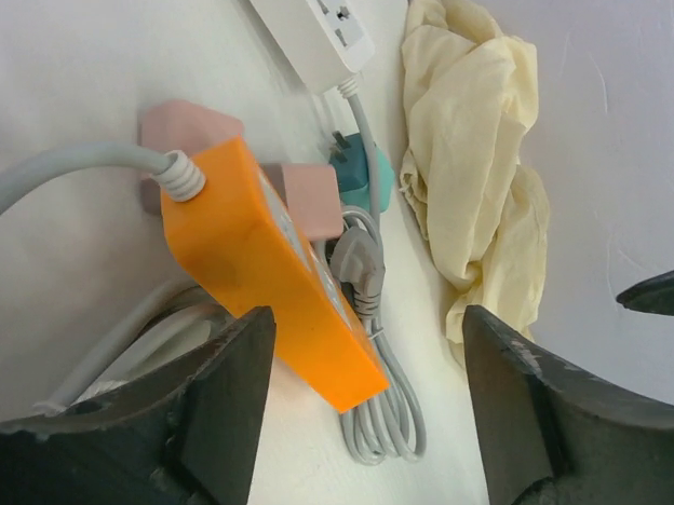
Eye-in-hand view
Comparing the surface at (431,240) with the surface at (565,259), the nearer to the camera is the surface at (431,240).
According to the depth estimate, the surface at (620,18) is 46 cm from the camera.
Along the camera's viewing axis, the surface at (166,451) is 7 cm out.
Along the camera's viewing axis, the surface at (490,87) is 39 cm out.
